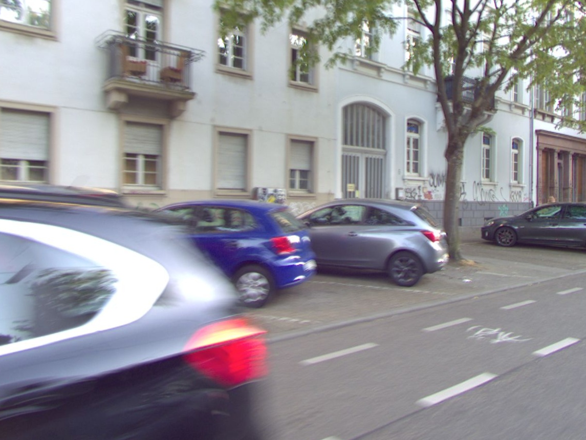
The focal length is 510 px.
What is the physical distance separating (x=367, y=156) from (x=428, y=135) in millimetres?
3271

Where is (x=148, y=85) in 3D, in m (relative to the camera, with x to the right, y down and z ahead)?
(-3.47, -3.11, 11.99)

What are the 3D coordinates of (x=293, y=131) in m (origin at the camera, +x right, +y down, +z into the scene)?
(0.02, -2.48, 14.66)

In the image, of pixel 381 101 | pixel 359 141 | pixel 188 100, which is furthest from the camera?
pixel 359 141

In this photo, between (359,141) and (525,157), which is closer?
(359,141)

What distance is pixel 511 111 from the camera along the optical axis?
75.8 feet

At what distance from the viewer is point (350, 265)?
30.9 ft

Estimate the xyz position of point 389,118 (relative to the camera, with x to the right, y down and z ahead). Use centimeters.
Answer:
(335, -340, 1765)

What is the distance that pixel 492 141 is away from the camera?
2251cm

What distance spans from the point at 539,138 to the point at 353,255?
19592 mm

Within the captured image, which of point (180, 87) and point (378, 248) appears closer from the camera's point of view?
point (378, 248)

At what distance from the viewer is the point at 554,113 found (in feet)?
84.9

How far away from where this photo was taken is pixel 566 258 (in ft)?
44.7

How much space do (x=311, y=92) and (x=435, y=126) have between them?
6.40 m

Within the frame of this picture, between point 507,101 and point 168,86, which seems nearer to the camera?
point 168,86

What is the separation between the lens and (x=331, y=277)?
9641mm

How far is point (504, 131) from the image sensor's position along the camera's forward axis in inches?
897

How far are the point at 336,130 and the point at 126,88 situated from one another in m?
7.08

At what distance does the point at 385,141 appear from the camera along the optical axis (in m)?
17.9

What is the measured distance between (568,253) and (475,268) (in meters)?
5.37

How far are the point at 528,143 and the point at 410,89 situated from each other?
30.4ft

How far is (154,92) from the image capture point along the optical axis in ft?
36.7

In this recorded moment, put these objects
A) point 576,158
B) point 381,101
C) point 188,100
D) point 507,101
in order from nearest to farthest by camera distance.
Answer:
point 188,100 → point 381,101 → point 507,101 → point 576,158
